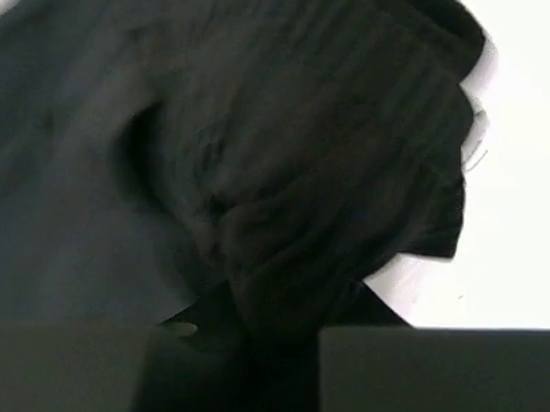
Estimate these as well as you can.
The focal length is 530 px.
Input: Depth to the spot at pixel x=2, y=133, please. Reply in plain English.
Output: In this image, the depth of the spot at pixel x=2, y=133 is roughly 9.2 inches.
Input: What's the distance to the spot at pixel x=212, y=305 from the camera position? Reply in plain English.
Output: The depth of the spot at pixel x=212, y=305 is 3.5 inches.
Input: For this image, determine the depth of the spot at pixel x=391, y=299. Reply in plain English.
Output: From the lens, the spot at pixel x=391, y=299 is about 9.7 inches away.
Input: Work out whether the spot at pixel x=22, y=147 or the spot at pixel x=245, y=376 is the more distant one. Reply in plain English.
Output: Between the spot at pixel x=22, y=147 and the spot at pixel x=245, y=376, the more distant from the lens is the spot at pixel x=22, y=147.
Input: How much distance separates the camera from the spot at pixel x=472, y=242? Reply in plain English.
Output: The depth of the spot at pixel x=472, y=242 is 9.1 inches.
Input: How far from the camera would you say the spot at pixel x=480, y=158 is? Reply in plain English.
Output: Measured from the camera, the spot at pixel x=480, y=158 is 8.5 inches away.
